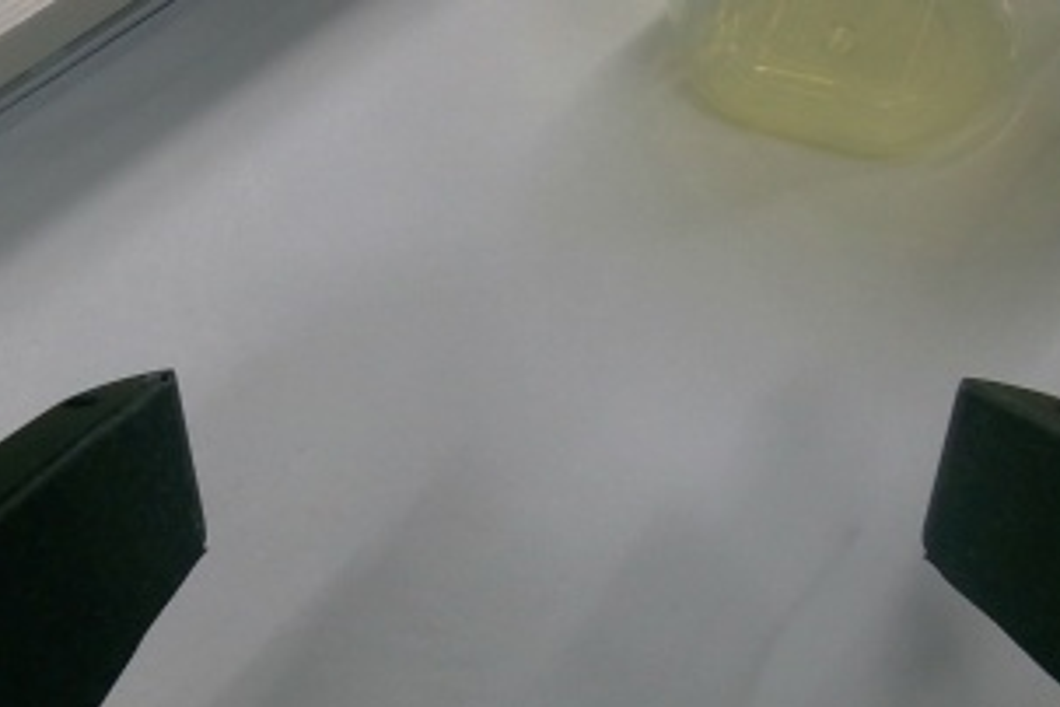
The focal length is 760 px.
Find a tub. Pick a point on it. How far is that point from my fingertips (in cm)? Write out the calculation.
Where the fingertips would meet: pixel (578, 434), depth: about 11.2 cm
Tub: pixel (855, 71), depth: about 16.8 cm
Forward = object depth - fingertip depth = 16.8 - 11.2 = 5.6 cm
Right of the fingertips: about 6.7 cm
Down from the fingertips: about -8.0 cm
Total distance = sqrt(forward^2 + right^2 + down^2) = sqrt(5.6^2 + 6.7^2 + (-8.0)^2) = 11.8 cm
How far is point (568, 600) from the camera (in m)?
0.12
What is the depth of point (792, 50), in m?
0.17
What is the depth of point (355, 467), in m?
0.14
